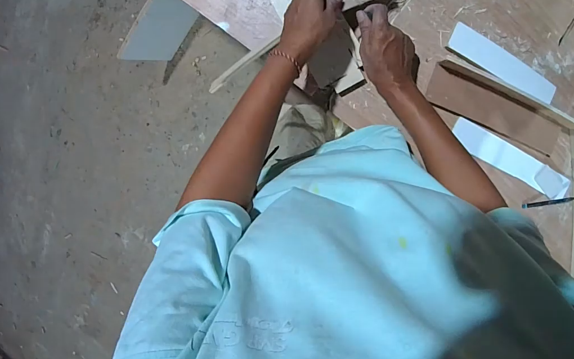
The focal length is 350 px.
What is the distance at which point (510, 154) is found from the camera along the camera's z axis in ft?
1.54

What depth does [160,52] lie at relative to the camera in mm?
1325

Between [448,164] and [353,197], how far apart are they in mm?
145

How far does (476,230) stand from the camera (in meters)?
0.25

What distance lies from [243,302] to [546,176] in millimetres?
541

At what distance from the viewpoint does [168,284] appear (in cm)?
23.7

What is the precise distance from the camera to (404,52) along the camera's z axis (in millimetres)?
405

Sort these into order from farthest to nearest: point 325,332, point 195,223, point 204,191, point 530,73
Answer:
point 530,73, point 204,191, point 195,223, point 325,332

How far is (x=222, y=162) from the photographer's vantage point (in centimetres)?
34.8

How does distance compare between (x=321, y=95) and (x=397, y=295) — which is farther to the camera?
(x=321, y=95)

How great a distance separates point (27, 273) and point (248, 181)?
2.45 metres

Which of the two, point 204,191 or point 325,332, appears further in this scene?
point 204,191

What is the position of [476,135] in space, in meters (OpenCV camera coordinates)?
(0.291, -0.065, 0.474)

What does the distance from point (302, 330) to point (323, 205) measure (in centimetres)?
11.7

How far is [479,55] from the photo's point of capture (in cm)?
42.6

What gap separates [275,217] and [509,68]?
0.42m

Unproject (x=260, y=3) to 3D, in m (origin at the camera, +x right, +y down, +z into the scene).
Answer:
(-0.045, -0.265, 0.477)

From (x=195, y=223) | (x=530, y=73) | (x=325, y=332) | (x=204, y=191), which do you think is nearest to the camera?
(x=325, y=332)

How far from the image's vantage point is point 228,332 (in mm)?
198

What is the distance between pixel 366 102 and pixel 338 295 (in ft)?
1.14

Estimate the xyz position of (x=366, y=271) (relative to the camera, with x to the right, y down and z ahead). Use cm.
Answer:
(5.4, 6.5, 23.1)

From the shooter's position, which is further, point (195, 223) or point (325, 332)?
point (195, 223)

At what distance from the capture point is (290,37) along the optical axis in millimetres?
377
